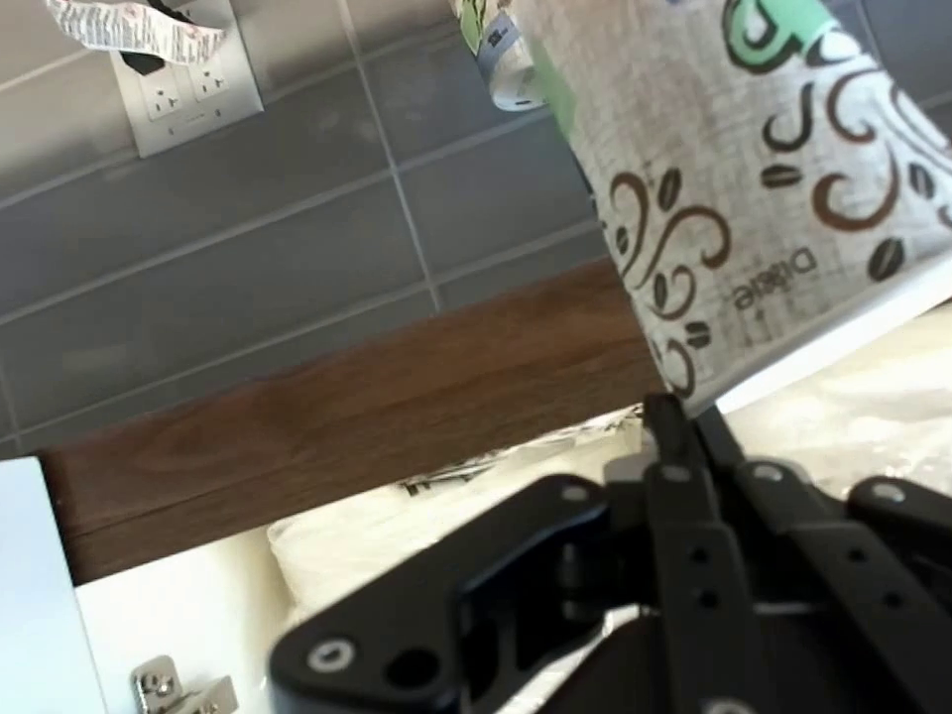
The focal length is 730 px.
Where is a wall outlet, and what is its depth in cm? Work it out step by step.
Pixel: (202, 94)
Edges: (122, 94), (247, 52)
Apparent size = √((247 - 122)² + (94 - 52)²) = 132 px
Actual size ≈ 12.2 cm
Distance = focal length · actual size / apparent size = 730 · 12.2 / 132 = 67.5 cm
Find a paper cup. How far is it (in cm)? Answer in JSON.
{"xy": [775, 179], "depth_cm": 12.7}
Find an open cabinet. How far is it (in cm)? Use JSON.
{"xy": [188, 615], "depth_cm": 35.2}
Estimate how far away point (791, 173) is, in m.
0.126
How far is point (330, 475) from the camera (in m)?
0.280
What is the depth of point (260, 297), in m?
0.619
